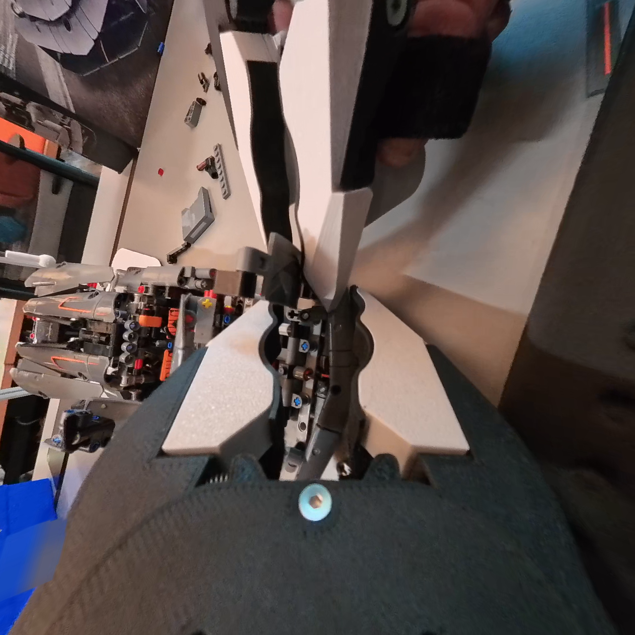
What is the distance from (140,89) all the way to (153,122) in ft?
0.173

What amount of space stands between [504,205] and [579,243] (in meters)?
0.036

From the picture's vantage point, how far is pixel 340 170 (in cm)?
7.5

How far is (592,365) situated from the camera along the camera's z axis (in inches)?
3.30

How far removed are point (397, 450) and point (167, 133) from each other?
441 mm

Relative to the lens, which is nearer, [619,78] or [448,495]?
[448,495]

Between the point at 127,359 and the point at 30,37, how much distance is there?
1.285 feet

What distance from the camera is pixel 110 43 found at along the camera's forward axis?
1.119ft

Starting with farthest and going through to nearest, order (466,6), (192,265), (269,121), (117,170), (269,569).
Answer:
(117,170) → (192,265) → (269,121) → (466,6) → (269,569)

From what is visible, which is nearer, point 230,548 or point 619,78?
point 230,548

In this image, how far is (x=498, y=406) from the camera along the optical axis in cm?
10.8

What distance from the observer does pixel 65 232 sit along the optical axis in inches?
39.63

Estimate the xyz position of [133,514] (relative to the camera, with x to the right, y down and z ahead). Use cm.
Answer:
(-3.5, 3.8, 5.1)

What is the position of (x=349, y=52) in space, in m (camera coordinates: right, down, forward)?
(0.007, -0.059, 0.059)

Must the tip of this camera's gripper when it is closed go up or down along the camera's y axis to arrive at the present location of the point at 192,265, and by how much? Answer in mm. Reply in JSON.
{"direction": "up", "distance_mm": 38}

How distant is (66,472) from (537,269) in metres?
0.635

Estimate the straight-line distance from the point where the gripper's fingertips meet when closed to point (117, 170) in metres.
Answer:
0.467

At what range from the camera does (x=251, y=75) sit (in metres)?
0.095

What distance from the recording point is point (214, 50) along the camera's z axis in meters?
0.109

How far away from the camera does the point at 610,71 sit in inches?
3.99

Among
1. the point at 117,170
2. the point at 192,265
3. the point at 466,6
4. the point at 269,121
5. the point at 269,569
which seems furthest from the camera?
the point at 117,170

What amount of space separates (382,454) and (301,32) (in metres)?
0.104

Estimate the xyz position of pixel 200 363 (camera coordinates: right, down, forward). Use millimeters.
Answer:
(-37, 15, 85)

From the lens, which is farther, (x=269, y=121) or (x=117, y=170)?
(x=117, y=170)

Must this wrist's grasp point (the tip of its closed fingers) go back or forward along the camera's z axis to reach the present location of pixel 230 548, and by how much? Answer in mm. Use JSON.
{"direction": "back", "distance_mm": 108}

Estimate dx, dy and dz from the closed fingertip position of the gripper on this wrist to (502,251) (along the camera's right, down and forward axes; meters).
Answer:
(0.082, -0.014, -0.034)

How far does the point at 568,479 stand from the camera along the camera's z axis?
0.275 ft
